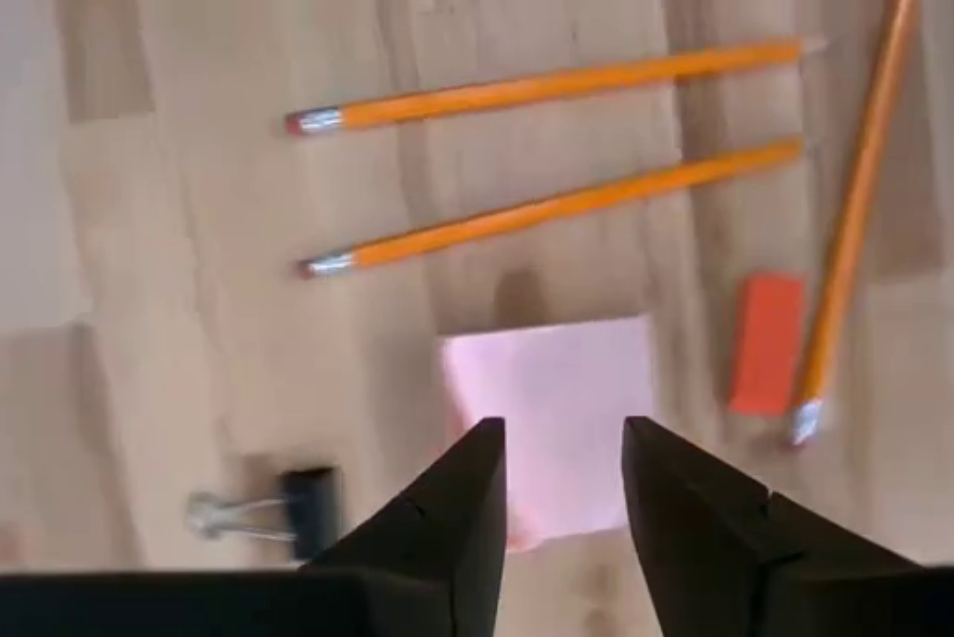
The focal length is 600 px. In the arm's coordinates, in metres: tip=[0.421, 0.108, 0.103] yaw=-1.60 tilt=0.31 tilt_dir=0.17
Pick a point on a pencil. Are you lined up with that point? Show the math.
Pencil: pixel (511, 220)
Going straight down, the gripper lands at: (564, 371)
Gap right in the image ≈ -0.019 m
Gap up in the image ≈ 0.052 m
Image right, in the arm's axes = (cos(yaw), sin(yaw)) = (cos(-1.60), sin(-1.60)) = (-0.029, -1.000)
Image up, in the arm's axes = (-sin(yaw), cos(yaw)) = (1.000, -0.029)
Move = gap right · image right + gap up · image up = -0.019 · (-0.029, -1.000) + 0.052 · (1.000, -0.029) = (0.053, 0.017) m
Goal = tip + move = (0.421, 0.108) + (0.053, 0.017) = (0.474, 0.125) m
Distance to move = √(0.053² + 0.017²) = 0.056 m
Lined up (within 0.02 m)? 0.056 ≥ 0.02, so no
